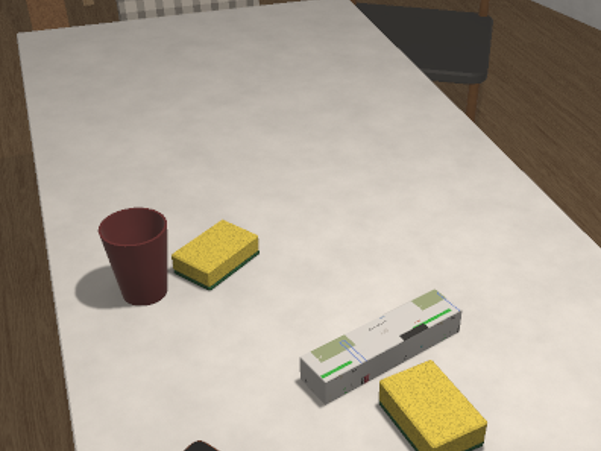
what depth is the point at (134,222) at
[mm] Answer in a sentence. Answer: Relative to the camera, the point at (134,222) sits at a depth of 969 millimeters.
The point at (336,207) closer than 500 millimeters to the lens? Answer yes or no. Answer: no
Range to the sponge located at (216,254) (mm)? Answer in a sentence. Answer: The camera sees the sponge located at (216,254) at a depth of 995 millimeters.
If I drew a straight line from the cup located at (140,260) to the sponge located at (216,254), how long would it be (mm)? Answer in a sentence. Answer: The straight-line distance between the cup located at (140,260) and the sponge located at (216,254) is 109 millimeters.
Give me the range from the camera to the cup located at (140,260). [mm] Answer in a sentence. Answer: The camera sees the cup located at (140,260) at a depth of 917 millimeters.
